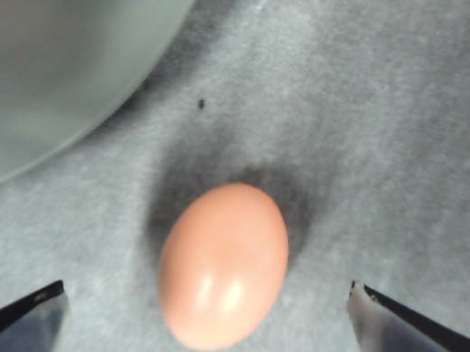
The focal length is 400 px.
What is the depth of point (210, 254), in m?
0.13
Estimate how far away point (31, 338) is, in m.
0.11
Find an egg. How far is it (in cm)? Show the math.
Location: (225, 249)
Endpoints: (183, 343), (260, 190)
Span in pixels = sqrt((260 - 183)^2 + (343 - 190)^2) = 171 px
Real span ≈ 6.0 cm
Depth = focal length * real span / span in pixels = 400 * 6.0 / 171 = 14.0 cm
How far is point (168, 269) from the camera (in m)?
0.14
